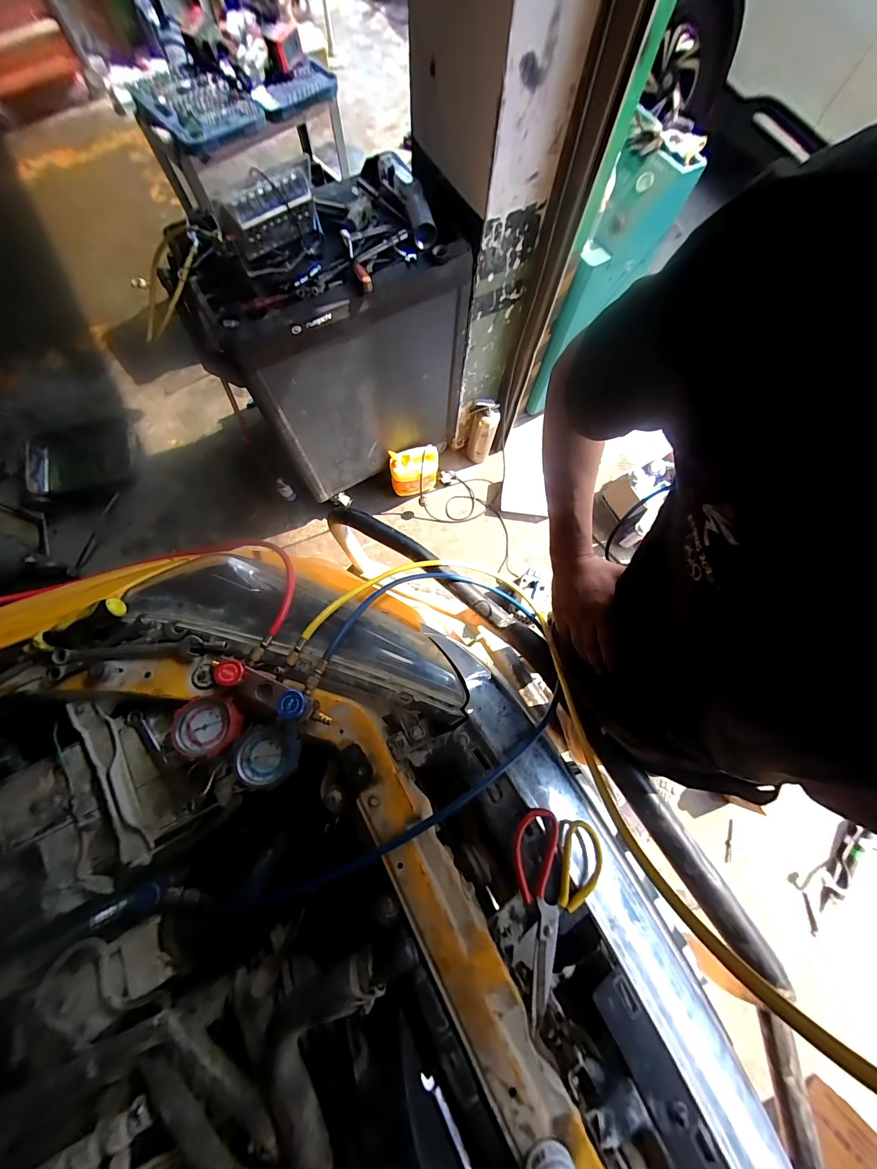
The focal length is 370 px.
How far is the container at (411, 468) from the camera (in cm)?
157.9
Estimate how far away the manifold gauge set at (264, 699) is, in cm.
46.9
